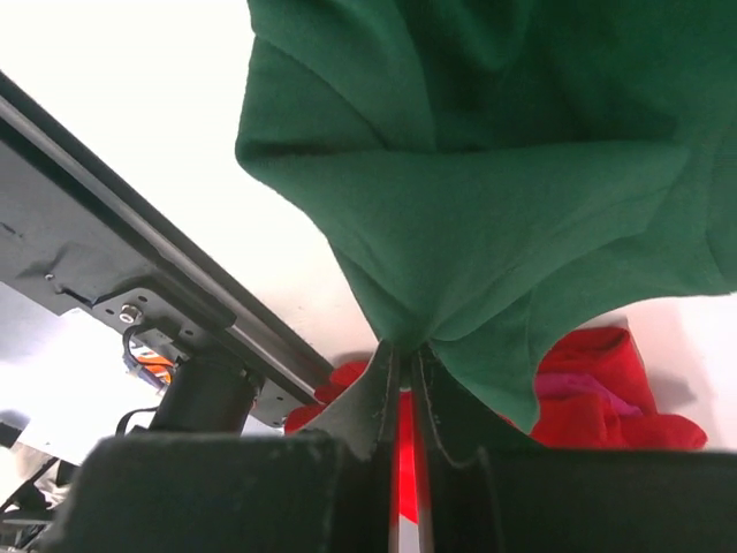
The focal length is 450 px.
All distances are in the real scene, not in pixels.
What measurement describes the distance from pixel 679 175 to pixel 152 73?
0.735ft

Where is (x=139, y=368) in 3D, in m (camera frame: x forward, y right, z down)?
(0.397, -0.223, 0.079)

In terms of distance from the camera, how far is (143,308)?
0.300 metres

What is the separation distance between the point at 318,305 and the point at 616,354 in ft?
0.605

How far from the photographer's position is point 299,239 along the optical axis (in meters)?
0.243

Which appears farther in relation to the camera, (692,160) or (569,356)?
(569,356)

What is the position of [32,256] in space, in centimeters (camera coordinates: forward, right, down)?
(27.9, -23.1, -1.8)

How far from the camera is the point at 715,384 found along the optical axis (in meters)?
0.299

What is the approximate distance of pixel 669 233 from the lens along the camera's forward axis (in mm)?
194

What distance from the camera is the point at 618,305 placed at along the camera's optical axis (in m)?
0.231

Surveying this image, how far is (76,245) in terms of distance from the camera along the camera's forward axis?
0.875 ft

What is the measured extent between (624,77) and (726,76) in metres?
0.032

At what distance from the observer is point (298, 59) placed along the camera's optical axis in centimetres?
14.4

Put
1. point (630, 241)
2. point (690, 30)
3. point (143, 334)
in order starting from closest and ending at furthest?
point (690, 30) → point (630, 241) → point (143, 334)

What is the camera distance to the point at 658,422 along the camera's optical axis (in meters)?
0.282

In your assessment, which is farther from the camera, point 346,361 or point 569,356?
point 346,361

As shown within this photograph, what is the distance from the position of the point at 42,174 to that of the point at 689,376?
42.1 centimetres

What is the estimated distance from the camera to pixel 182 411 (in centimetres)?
30.8

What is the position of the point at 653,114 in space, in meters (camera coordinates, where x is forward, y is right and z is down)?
(0.161, 0.104, -0.064)

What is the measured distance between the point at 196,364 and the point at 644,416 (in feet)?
1.059

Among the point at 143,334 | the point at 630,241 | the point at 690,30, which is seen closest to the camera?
the point at 690,30

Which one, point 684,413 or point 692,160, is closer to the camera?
point 692,160

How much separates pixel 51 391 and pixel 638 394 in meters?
0.578
